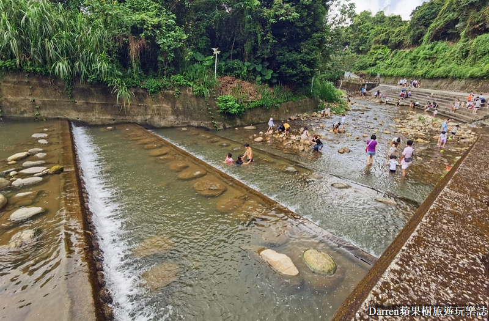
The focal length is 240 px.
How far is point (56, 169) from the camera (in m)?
5.887
